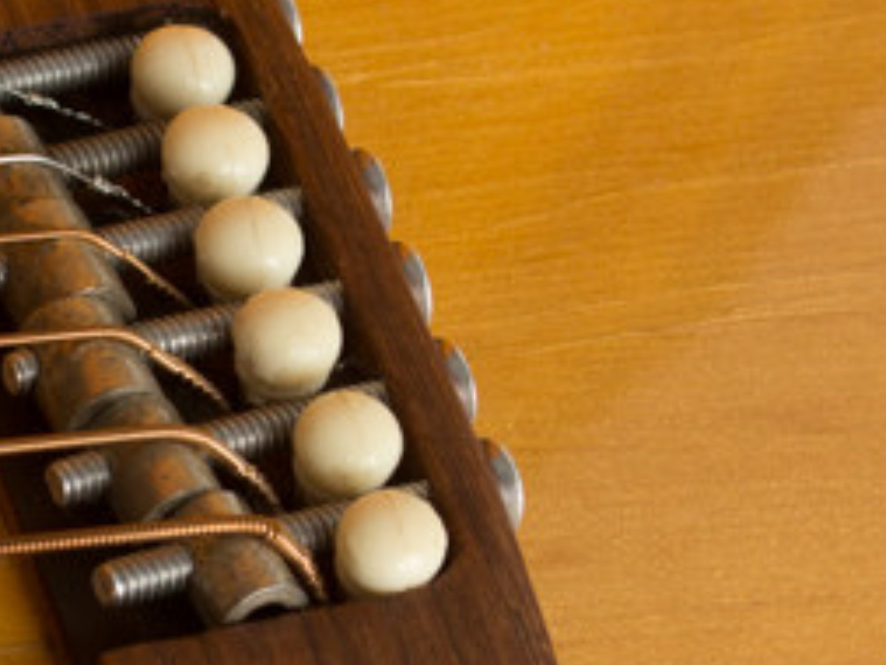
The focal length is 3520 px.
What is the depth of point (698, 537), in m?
0.374
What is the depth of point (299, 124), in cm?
39.0
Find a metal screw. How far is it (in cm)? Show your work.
Position in the image: (225, 432)
Opposite edges: (50, 484), (302, 407)
Span in the image = sqrt((302 - 50)^2 + (484 - 407)^2) = 264 px
Real span: about 2.7 cm
Distance = focal length * real span / span in the image = 3520 * 2.7 / 264 = 36.0 cm
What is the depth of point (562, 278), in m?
0.397
